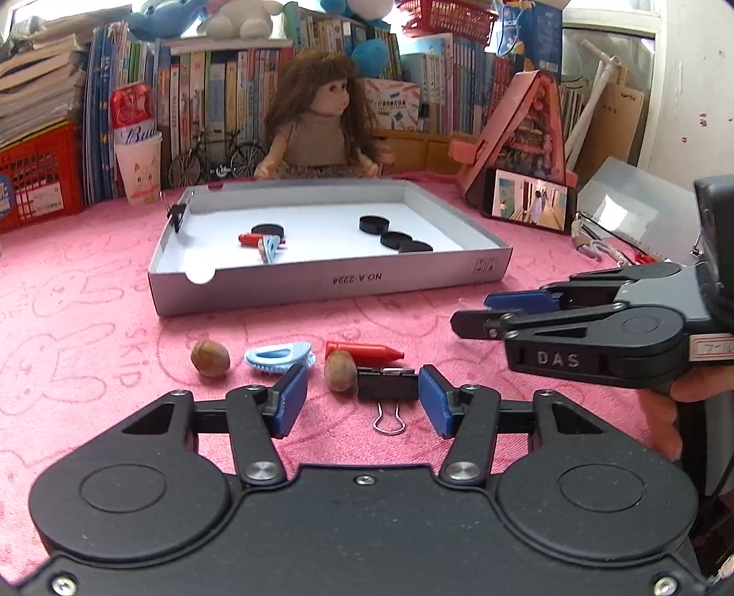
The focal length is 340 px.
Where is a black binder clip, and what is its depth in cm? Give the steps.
Position in the image: (388, 385)
Endpoints: (387, 435), (388, 367)
Span in the image = √((388 - 387)² + (435 - 367)²) = 68 px
Actual span ≈ 3.5 cm
Distance = focal length × actual span / span in the image = 340 × 3.5 / 68 = 17.5 cm
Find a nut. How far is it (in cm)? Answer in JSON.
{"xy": [210, 359], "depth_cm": 17.0}
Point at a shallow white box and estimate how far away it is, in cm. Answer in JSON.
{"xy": [330, 280], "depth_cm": 24.5}
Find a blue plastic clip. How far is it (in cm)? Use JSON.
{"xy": [280, 356], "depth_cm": 18.4}
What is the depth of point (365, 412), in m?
0.171
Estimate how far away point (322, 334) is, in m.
0.220
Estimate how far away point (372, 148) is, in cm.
53.1
